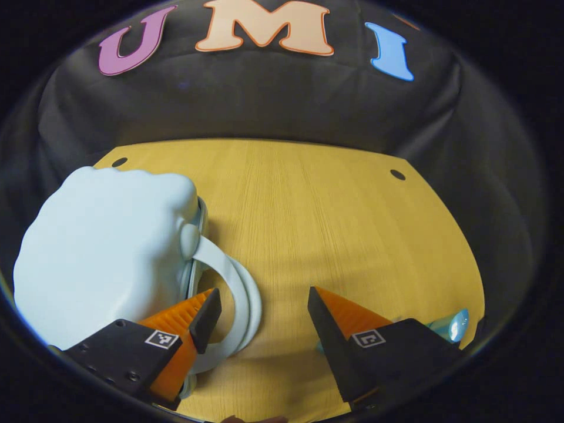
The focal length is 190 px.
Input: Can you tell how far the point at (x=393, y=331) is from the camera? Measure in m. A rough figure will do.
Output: ~0.07 m
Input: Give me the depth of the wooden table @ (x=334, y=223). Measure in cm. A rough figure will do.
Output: ~32 cm
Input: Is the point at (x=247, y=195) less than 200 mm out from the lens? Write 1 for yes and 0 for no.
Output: 0
